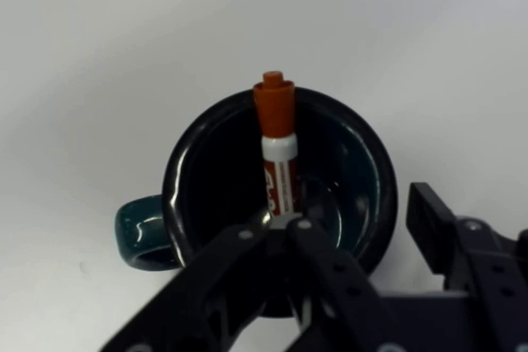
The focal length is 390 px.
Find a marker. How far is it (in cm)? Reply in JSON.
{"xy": [274, 91], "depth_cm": 16.3}
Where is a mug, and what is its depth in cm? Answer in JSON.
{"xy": [212, 198], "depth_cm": 18.7}
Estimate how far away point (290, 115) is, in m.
0.17
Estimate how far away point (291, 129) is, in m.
0.18
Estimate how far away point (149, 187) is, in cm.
26.3
